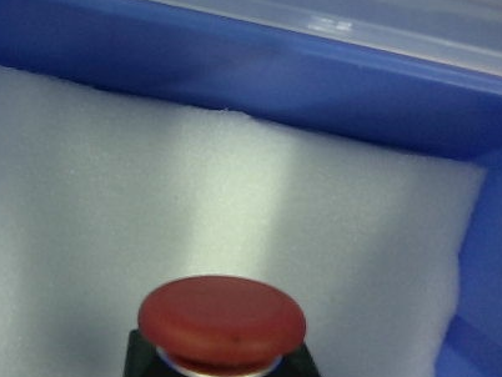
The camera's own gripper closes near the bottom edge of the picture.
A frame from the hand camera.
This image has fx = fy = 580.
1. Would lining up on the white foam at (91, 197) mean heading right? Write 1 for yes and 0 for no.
0
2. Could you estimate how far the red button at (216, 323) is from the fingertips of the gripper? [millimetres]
35 mm
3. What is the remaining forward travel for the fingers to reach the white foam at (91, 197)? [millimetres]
33 mm
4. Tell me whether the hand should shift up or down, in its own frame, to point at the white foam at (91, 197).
up
